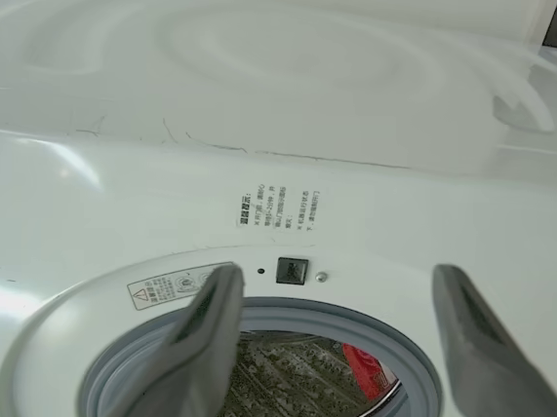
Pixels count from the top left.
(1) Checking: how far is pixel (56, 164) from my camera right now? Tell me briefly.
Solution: Looks like 294mm.
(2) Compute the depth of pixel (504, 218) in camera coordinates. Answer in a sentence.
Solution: It's about 308mm away.
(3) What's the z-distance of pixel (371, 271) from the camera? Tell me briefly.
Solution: 356mm or so.
